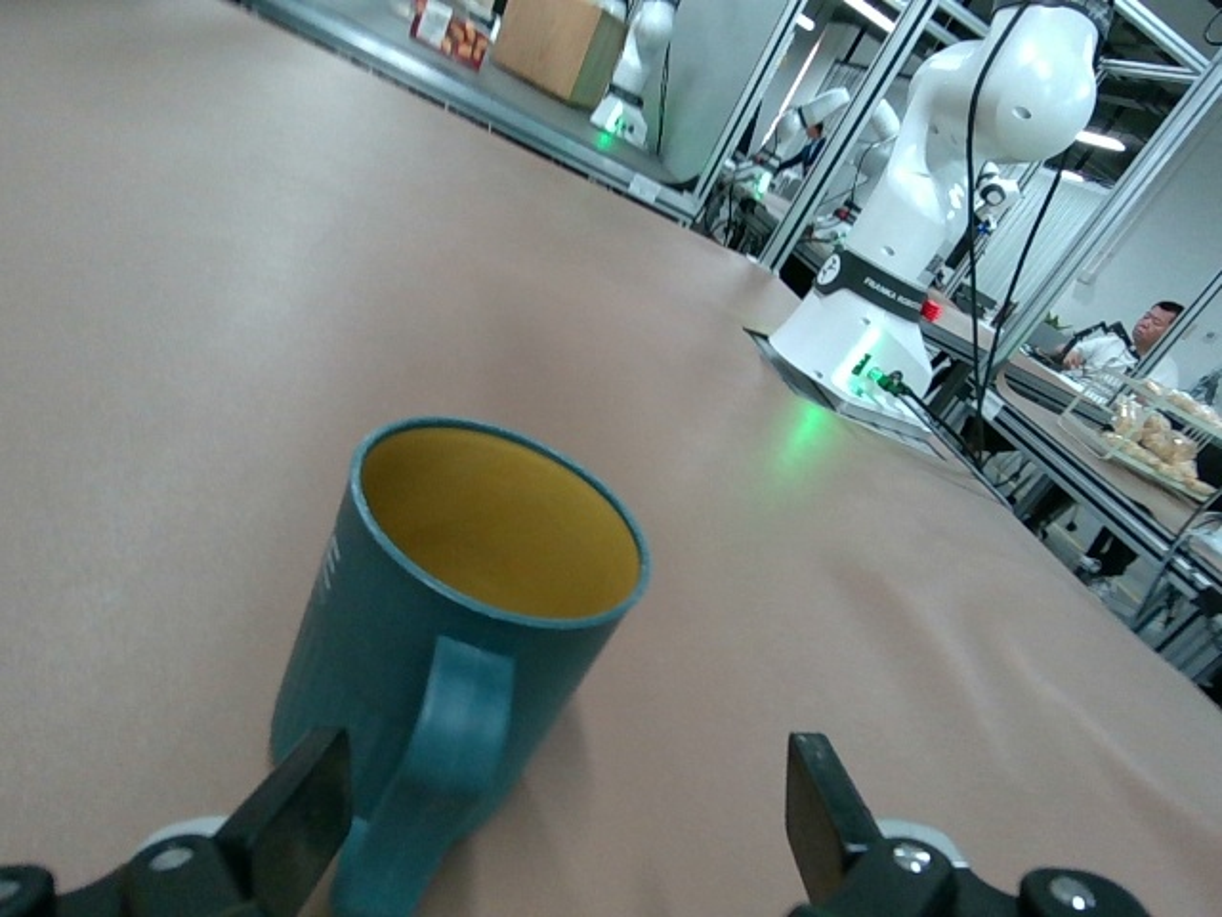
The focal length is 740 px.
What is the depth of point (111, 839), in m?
0.179
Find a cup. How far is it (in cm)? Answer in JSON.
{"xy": [482, 572], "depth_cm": 23.3}
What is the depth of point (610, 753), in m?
0.274
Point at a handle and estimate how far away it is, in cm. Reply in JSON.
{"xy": [392, 854], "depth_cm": 16.2}
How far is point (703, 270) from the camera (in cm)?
120.5
